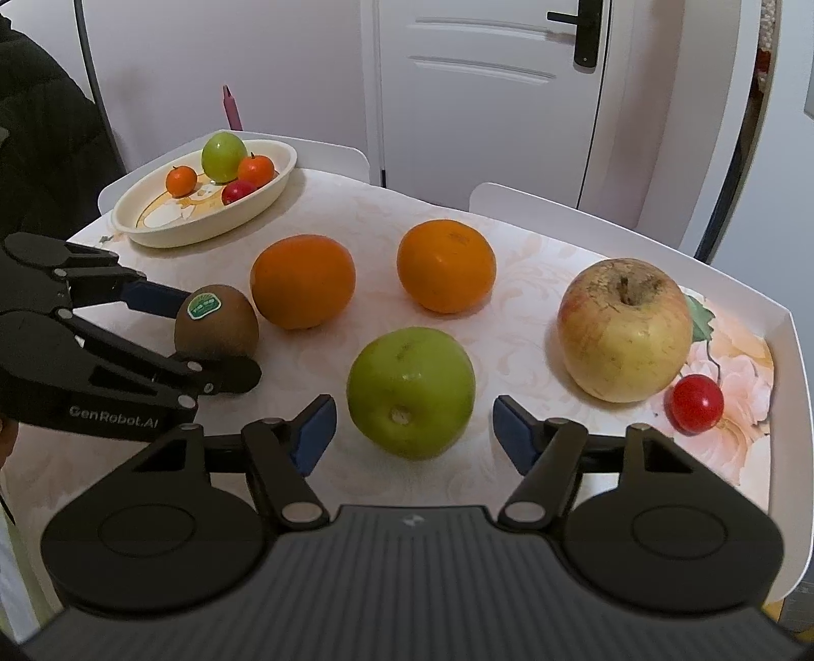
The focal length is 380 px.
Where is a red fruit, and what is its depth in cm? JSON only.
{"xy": [238, 189], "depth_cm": 30.0}
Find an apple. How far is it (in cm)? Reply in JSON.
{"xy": [411, 384], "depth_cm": 13.4}
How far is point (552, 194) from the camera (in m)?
1.11
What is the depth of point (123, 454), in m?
0.15
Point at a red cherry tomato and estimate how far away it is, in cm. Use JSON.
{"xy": [696, 398], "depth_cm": 15.2}
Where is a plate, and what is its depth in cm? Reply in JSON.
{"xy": [148, 214], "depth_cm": 32.6}
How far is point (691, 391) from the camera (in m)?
0.15
